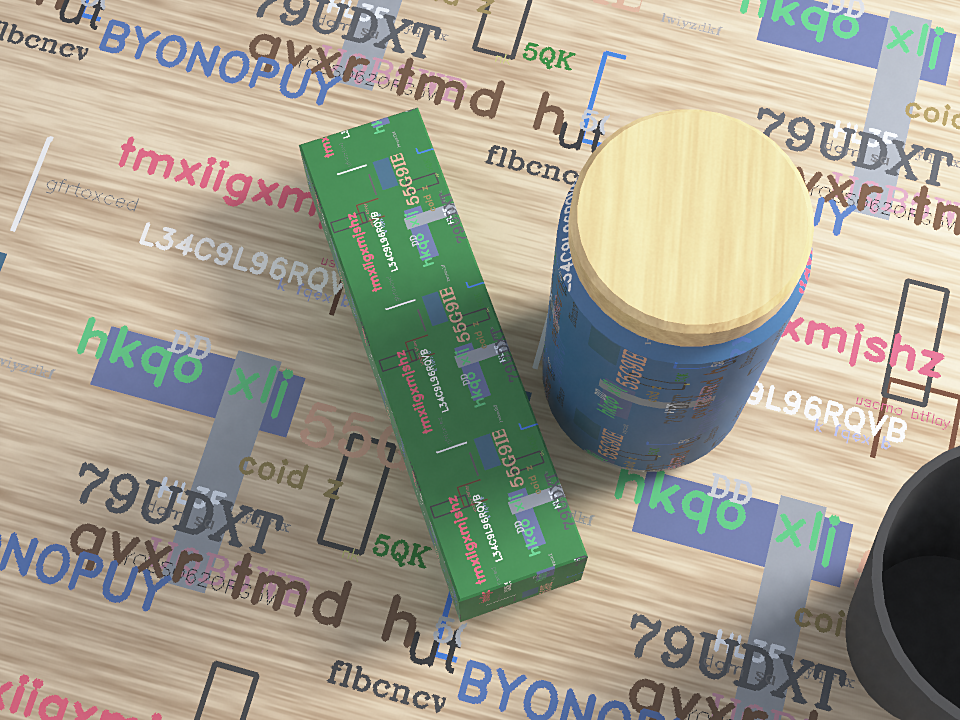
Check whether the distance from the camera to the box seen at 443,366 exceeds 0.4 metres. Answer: Yes.
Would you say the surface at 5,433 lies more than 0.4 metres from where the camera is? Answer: Yes.
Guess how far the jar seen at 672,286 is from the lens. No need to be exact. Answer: 0.46 metres.
